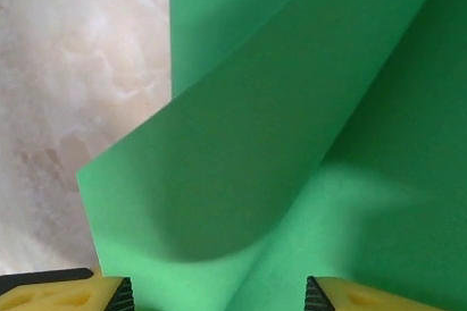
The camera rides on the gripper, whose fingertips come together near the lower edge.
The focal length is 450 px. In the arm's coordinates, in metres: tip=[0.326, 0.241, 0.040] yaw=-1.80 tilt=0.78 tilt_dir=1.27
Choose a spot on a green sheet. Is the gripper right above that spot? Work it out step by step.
Green sheet: at (415, 175)
Where the gripper would land: (282, 251)
Error right in the picture ≈ 0.025 m
Error up in the picture ≈ 0.028 m
Picture right, in the arm's axes = (cos(yaw), sin(yaw)) = (cos(-1.80), sin(-1.80)) = (-0.227, -0.974)
Picture up, in the arm's axes = (-sin(yaw), cos(yaw)) = (0.974, -0.227)
Move = error right × picture right + error up × picture up = 0.025 × (-0.227, -0.974) + 0.028 × (0.974, -0.227) = (0.022, -0.031) m
New position = tip + move = (0.326, 0.241) + (0.022, -0.031) = (0.348, 0.210) m
Length of the move = √(0.022² + (-0.031)²) = 0.038 m
Lined up (within 0.02 m)? 0.038 ≥ 0.02, so no
